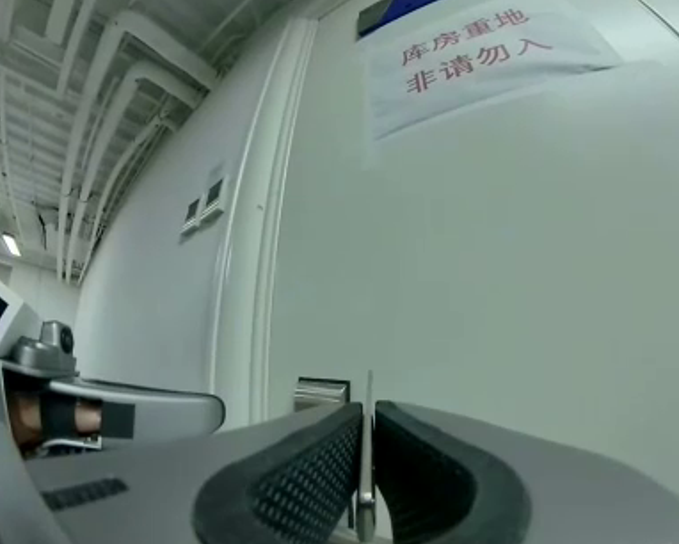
Query: camera to the spot at pixel [139, 333] distance pls
Result: 72.3 cm.
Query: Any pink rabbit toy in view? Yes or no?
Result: No.
